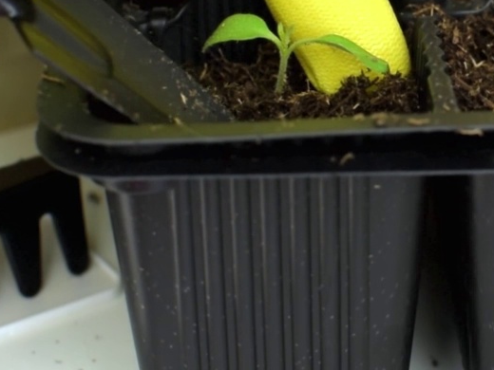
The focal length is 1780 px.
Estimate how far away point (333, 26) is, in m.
0.31
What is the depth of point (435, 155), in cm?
28.5
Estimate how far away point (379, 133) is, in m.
0.28
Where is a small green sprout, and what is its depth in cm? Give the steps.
Location: (285, 44)
Endpoints: (215, 31), (385, 63)
Size in pixels = √((385 - 215)² + (63 - 31)²) = 173 px
Real size ≈ 3.0 cm
Depth = focal length × real size / size in pixels = 1780 × 3.0 / 173 = 30.9 cm
